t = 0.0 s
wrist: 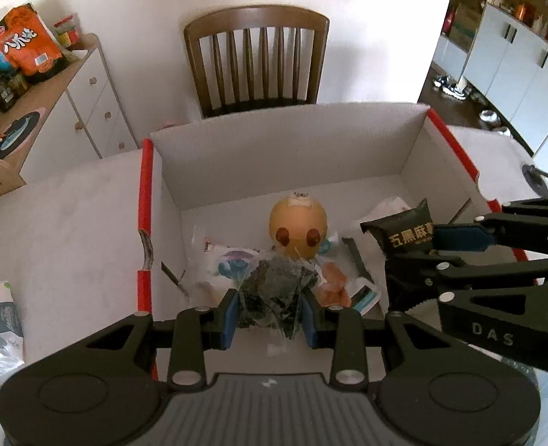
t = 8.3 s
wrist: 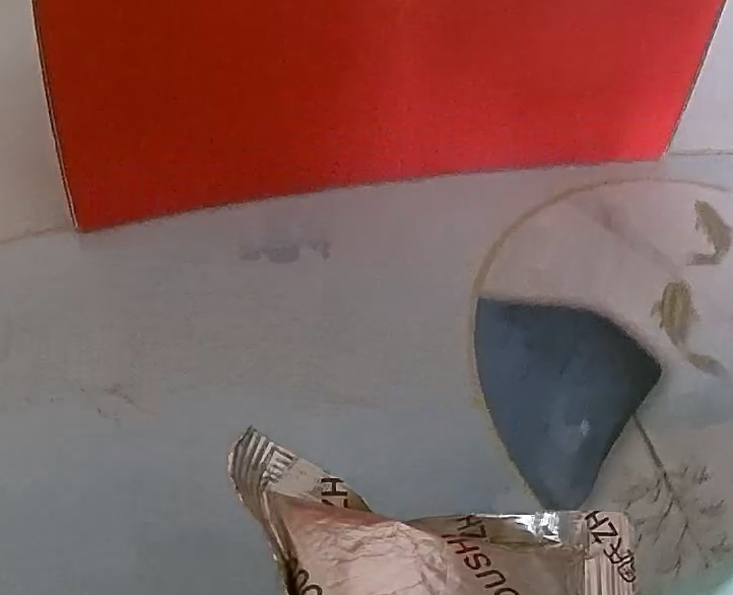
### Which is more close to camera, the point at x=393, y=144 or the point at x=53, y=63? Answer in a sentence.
Comparing the point at x=393, y=144 with the point at x=53, y=63, the nearer to the camera is the point at x=53, y=63.

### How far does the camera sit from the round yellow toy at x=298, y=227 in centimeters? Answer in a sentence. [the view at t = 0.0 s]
As far as I can tell, the round yellow toy at x=298, y=227 is 19.6 centimetres from the camera.

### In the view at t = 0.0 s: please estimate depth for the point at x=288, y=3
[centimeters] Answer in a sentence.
Relative to the camera, the point at x=288, y=3 sits at a depth of 69.3 centimetres.

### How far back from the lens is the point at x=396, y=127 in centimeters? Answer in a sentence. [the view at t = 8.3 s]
Measured from the camera, the point at x=396, y=127 is 30.6 centimetres away.

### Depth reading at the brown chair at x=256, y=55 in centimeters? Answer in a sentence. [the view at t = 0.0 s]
The camera is separated from the brown chair at x=256, y=55 by 83.2 centimetres.

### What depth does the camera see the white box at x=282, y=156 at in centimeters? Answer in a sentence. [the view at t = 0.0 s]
In camera coordinates, the white box at x=282, y=156 has a depth of 26.2 centimetres.

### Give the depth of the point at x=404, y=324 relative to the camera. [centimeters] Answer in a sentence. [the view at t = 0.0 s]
The z-distance from the camera to the point at x=404, y=324 is 8.2 centimetres.

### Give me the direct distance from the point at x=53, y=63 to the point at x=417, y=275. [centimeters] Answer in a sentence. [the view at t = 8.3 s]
The actual distance between the point at x=53, y=63 and the point at x=417, y=275 is close to 15.6 centimetres.

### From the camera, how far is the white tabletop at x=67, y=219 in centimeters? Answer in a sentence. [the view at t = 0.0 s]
The camera sees the white tabletop at x=67, y=219 at a depth of 28.8 centimetres.

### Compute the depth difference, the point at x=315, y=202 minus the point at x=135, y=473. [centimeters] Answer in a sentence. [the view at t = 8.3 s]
The point at x=315, y=202 is more remote from the camera than the point at x=135, y=473 by 9.5 centimetres.

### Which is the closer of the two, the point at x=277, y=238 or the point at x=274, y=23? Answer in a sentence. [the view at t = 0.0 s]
Between the point at x=277, y=238 and the point at x=274, y=23, the one that comes first in depth is the point at x=277, y=238.

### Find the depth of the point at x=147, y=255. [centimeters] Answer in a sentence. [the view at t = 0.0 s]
The scene depth at the point at x=147, y=255 is 16.1 centimetres.

